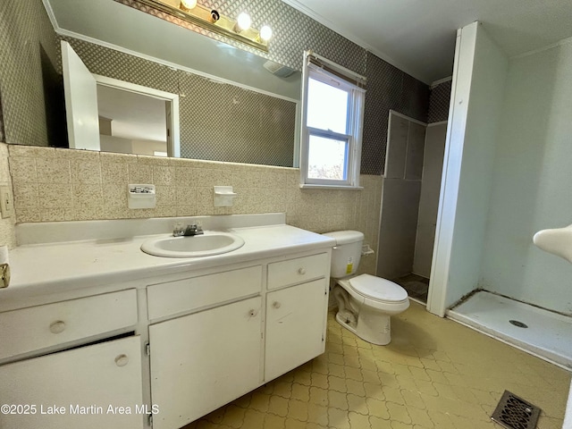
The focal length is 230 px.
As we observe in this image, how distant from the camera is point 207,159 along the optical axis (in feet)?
4.45

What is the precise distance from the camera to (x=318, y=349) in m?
1.36

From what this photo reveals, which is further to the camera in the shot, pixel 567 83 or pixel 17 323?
pixel 567 83

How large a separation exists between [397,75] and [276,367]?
2.70 metres

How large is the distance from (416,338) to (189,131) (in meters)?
2.10

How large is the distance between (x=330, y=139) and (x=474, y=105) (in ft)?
3.72

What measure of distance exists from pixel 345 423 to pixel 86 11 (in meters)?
2.23

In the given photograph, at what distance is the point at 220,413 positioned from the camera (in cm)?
112

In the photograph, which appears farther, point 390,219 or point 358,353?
point 390,219

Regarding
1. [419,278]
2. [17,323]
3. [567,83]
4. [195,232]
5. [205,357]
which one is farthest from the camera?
[419,278]

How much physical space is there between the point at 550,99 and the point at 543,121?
17 cm

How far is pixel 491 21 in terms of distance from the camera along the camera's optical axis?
1.68 meters

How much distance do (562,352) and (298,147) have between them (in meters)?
2.25

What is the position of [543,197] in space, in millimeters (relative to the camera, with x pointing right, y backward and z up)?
(2257, -2020, 153)

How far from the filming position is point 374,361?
1486 mm

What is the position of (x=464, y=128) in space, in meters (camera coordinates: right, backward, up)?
(1.37, -1.78, 0.66)

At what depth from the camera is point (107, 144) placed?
109cm

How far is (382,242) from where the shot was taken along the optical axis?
2.46 metres

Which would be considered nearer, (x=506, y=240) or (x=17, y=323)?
(x=17, y=323)

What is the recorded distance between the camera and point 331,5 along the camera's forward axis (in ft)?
5.19

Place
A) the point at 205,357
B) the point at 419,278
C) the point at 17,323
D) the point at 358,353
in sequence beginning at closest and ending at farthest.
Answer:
the point at 17,323 → the point at 205,357 → the point at 358,353 → the point at 419,278

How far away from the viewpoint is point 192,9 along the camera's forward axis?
48.9 inches

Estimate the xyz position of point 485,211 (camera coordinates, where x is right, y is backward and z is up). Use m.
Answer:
(1.97, -2.27, 0.03)
